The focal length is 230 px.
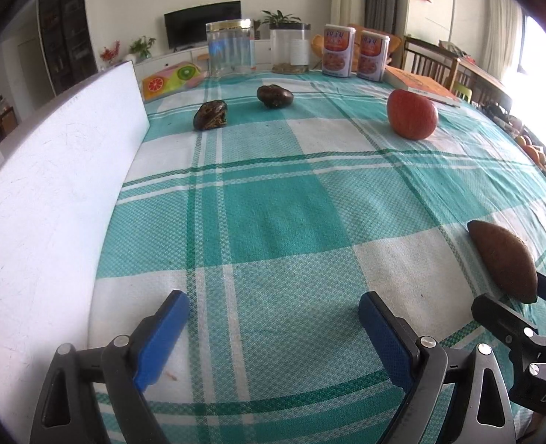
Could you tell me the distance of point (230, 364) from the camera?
0.09 meters

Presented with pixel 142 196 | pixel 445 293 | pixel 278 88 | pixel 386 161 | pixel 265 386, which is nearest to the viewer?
pixel 265 386

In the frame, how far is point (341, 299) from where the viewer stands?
0.374ft

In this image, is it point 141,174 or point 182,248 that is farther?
point 141,174

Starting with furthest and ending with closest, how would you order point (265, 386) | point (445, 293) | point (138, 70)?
1. point (138, 70)
2. point (445, 293)
3. point (265, 386)

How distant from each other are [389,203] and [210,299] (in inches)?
5.66

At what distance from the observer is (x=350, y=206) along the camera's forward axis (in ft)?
0.51

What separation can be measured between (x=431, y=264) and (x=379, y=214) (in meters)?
0.05

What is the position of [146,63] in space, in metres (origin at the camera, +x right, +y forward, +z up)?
(-1.422, 1.827, 1.827)

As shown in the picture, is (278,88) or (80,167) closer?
(80,167)

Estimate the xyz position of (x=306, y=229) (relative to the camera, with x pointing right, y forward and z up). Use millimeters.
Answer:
(21, 144, -4)

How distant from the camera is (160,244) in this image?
0.14 meters

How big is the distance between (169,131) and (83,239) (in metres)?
0.17

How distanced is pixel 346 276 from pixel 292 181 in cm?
8.5

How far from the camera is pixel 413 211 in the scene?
156 mm

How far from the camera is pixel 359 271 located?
12.4cm

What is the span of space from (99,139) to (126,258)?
102 millimetres

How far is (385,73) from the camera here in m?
0.41

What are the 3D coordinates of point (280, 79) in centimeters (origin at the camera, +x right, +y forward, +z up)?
(1.3, 34.6, 25.3)

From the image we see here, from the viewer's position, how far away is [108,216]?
0.491 feet

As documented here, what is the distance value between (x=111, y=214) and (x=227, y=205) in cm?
10.1

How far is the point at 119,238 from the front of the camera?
0.14m
